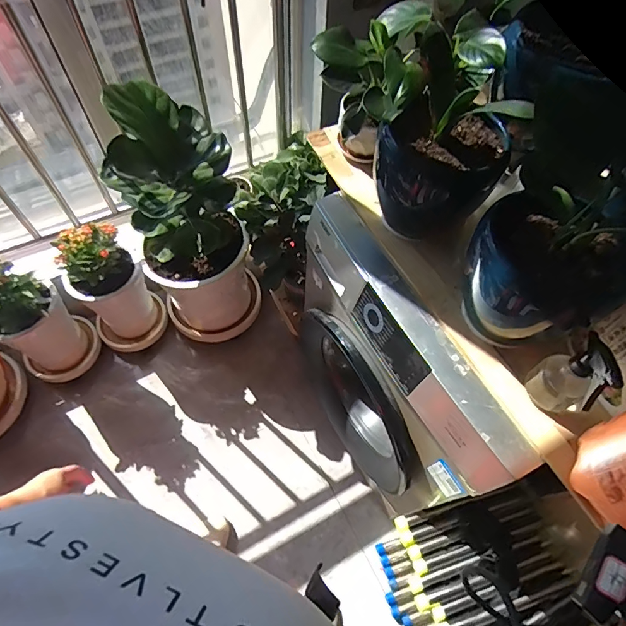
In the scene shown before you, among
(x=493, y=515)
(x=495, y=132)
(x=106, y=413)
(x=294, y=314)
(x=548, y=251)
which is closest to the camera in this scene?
(x=548, y=251)

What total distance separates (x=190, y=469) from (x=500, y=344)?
1.079 m

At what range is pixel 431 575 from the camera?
35.60 inches

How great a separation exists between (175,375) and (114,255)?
490mm

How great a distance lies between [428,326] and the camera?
70.4 cm

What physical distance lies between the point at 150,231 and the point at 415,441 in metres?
0.822

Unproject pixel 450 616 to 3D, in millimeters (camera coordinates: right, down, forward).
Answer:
(282, 623, 869)

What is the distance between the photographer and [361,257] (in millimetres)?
760

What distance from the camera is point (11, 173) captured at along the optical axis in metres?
1.495

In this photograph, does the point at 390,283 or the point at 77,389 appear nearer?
the point at 390,283

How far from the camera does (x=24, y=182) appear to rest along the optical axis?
1.530m

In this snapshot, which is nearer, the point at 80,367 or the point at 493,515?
the point at 493,515

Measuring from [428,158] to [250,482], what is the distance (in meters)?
1.132

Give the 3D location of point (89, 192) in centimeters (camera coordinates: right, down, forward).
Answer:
(-78.0, -42.2, 147.5)

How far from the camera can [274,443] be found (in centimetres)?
142.0

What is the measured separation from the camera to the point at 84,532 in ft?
0.744

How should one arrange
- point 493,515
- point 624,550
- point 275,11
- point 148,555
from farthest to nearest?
point 275,11
point 493,515
point 624,550
point 148,555

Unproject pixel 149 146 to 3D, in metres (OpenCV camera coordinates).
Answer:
(-0.409, -0.415, 1.056)

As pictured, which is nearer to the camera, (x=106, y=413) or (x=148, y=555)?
(x=148, y=555)

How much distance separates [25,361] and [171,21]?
3.811ft

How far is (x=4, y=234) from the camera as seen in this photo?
1.474 meters

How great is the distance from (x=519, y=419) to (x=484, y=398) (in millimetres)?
56

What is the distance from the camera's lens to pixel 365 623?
46.92 inches
